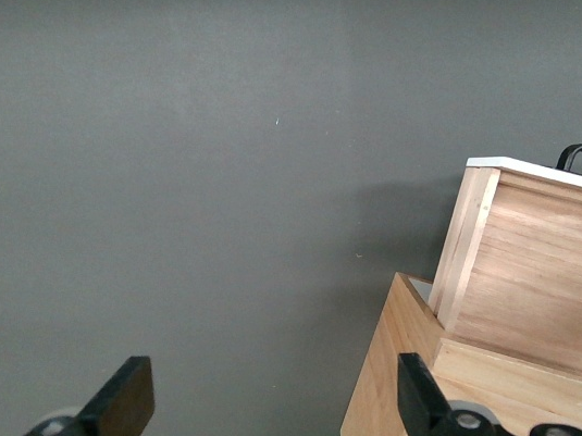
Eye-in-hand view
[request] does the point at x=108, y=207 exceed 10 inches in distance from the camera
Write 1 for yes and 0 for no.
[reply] 1
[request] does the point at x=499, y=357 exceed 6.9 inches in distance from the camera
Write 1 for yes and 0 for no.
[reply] 1
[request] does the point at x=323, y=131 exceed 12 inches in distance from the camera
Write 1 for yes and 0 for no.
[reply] 1
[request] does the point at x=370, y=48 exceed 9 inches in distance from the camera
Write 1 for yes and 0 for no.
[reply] 1
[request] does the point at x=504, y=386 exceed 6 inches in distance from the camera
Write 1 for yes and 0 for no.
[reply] 1
